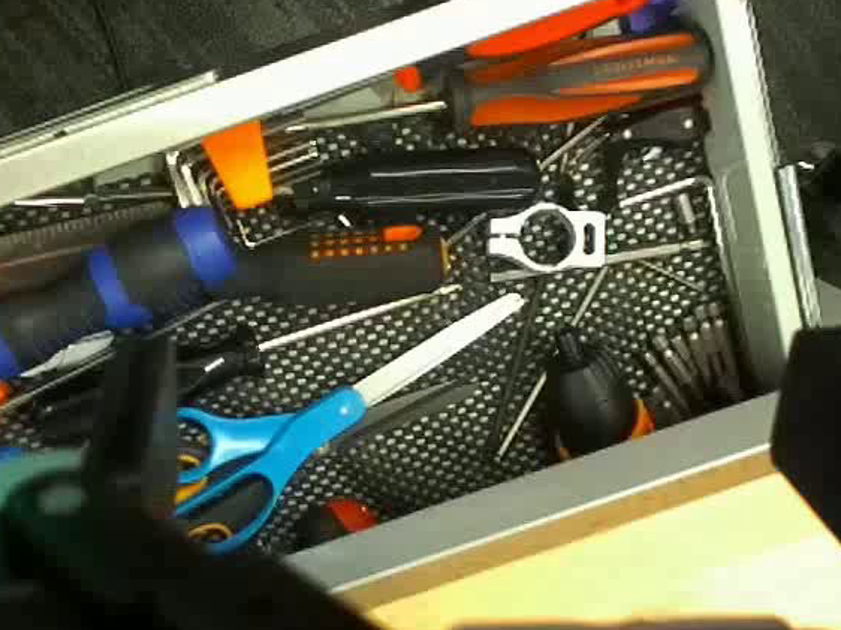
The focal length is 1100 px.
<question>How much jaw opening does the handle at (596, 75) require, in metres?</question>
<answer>about 0.035 m</answer>
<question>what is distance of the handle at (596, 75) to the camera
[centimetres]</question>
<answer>about 50.0 cm</answer>
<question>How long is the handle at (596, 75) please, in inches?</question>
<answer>about 4.7 in</answer>
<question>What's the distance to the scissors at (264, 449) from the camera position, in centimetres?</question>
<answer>about 54.2 cm</answer>
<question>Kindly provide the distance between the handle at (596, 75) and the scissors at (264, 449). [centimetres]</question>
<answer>about 23.6 cm</answer>
